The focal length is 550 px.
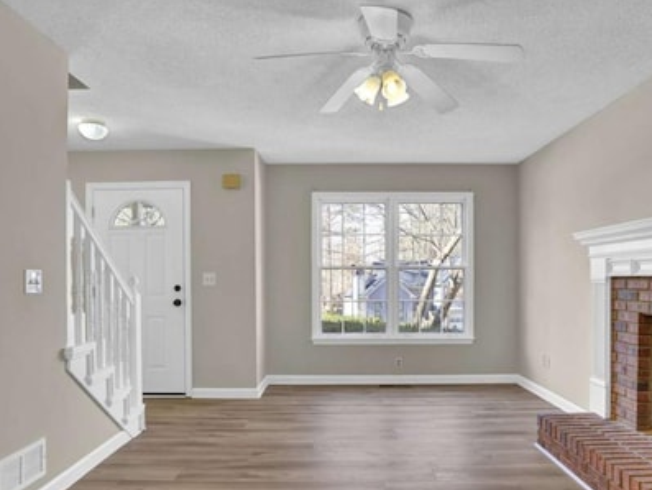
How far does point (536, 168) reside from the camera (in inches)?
207

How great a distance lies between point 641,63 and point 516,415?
8.89ft

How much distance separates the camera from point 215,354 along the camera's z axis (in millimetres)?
5228

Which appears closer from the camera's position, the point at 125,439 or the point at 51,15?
the point at 51,15

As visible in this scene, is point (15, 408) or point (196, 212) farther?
point (196, 212)

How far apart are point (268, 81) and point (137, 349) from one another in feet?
6.97

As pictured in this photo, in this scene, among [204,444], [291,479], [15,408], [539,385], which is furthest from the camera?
[539,385]

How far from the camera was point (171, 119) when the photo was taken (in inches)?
167

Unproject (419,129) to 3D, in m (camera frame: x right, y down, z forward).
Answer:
(0.75, -0.92, 4.47)

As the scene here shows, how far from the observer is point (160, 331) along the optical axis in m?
5.29

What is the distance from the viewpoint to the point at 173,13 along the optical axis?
2598 mm

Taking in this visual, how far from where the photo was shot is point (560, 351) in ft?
15.2

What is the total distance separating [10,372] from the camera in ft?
8.24

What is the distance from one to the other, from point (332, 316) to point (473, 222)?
1782mm

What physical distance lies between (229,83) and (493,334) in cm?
382

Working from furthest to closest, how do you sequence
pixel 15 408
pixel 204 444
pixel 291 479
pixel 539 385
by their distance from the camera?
pixel 539 385 > pixel 204 444 > pixel 291 479 > pixel 15 408

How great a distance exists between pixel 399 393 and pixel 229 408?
5.31 feet

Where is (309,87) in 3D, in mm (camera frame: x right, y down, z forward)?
(-100, -965, 3502)

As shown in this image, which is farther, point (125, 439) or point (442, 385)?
point (442, 385)

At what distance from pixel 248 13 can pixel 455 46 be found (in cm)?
94

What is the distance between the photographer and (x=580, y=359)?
13.9 ft

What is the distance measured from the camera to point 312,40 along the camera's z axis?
9.26ft

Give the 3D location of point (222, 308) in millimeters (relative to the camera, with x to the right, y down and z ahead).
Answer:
(-975, 604, 5234)
